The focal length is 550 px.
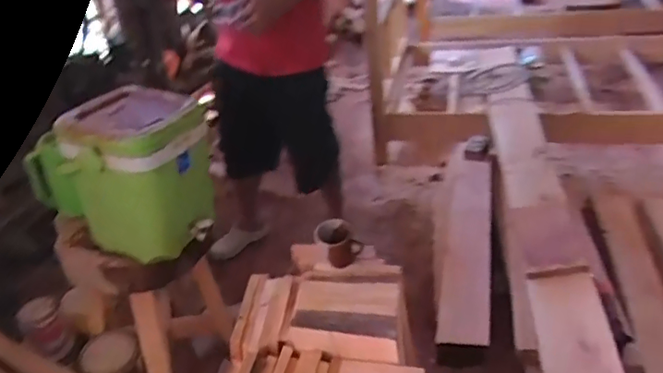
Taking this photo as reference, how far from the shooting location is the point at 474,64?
9.186ft

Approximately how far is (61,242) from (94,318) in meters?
0.384

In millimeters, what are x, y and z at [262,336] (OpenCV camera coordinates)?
(-133, 289, 1052)

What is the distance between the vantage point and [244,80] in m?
1.849

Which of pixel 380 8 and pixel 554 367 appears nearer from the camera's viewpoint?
pixel 554 367

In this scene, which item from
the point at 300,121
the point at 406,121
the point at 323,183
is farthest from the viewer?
the point at 406,121

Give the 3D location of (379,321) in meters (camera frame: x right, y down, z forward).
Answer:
(0.087, 0.244, 0.983)

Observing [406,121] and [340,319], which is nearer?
[340,319]

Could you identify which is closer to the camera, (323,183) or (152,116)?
(152,116)

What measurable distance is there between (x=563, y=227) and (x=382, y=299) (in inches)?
38.50

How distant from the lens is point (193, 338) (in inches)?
68.86

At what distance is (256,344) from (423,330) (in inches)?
33.15

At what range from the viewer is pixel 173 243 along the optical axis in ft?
4.246

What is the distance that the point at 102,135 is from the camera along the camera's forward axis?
3.680 feet

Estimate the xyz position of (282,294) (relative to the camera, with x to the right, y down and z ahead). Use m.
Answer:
(-0.101, 0.220, 1.116)

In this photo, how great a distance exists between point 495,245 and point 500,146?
548mm

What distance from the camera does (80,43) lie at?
2.371 m

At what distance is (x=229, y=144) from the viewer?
2.111 m

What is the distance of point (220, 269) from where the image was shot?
86.89 inches

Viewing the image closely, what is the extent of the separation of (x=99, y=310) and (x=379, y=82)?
1.375 metres

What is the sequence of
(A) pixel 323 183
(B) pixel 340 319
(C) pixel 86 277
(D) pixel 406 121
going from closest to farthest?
(B) pixel 340 319
(C) pixel 86 277
(A) pixel 323 183
(D) pixel 406 121

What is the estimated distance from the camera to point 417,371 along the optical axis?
0.931 m

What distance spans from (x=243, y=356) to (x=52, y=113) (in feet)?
3.961
